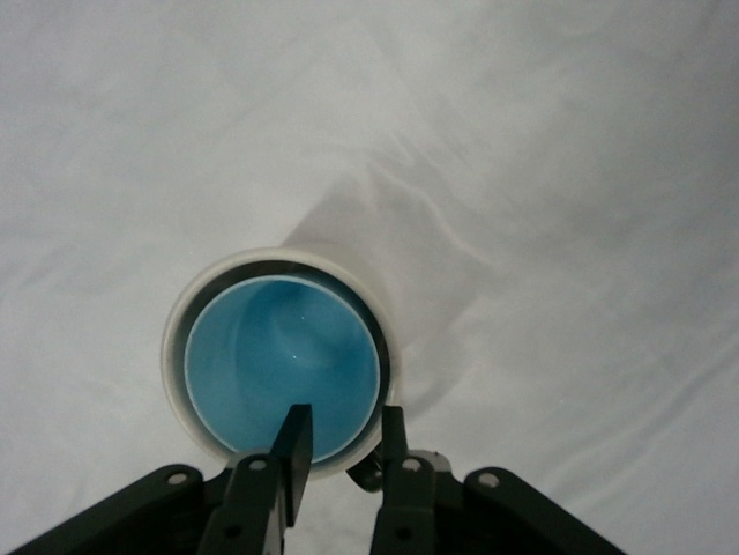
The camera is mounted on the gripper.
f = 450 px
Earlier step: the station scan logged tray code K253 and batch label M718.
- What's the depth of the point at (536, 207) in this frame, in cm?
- 23.4 centimeters, roughly.
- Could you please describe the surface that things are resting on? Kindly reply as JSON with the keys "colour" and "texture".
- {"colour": "white", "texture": "slightly wrinkled, like cloth"}
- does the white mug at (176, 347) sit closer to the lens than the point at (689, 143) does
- yes
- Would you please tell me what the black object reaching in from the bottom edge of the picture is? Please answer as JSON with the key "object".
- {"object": "gripper"}
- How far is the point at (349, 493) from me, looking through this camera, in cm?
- Estimated at 26.8 centimeters.
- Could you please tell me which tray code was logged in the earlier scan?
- Tray code K253
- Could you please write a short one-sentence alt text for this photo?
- A black gripper reaches towards a round blue container nested inside a larger off-white one.
